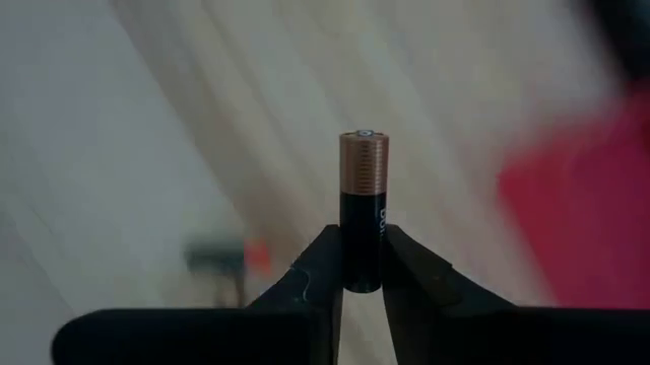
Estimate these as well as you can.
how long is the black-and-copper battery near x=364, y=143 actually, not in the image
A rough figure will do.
roughly 5 centimeters
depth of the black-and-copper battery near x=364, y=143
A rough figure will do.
roughly 9 centimeters
